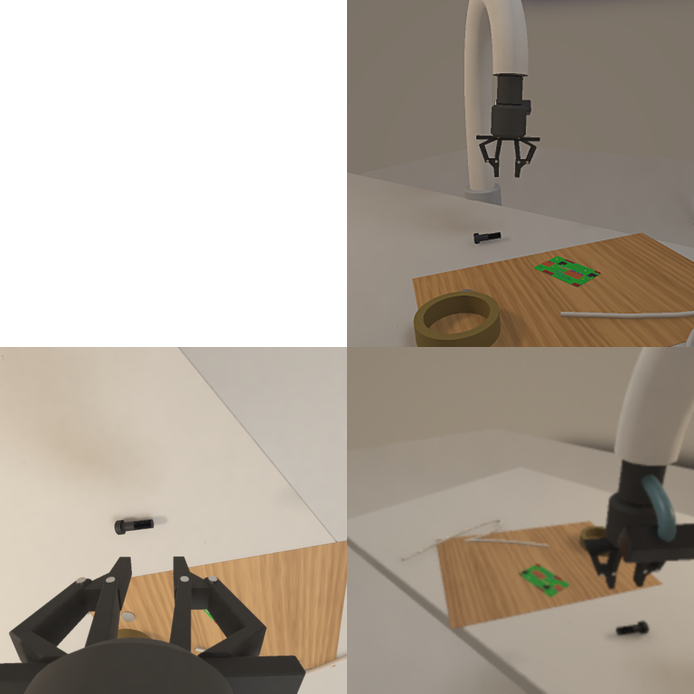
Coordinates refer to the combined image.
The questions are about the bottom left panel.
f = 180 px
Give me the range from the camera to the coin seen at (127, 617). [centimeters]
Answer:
Roughly 30.6 cm
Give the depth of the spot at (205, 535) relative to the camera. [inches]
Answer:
Roughly 9.3 in
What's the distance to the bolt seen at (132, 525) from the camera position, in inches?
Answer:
Roughly 8.7 in
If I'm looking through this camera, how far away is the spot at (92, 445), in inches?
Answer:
Roughly 7.9 in
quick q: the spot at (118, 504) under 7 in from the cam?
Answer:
No
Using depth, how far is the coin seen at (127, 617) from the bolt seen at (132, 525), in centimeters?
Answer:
Roughly 18.1 cm
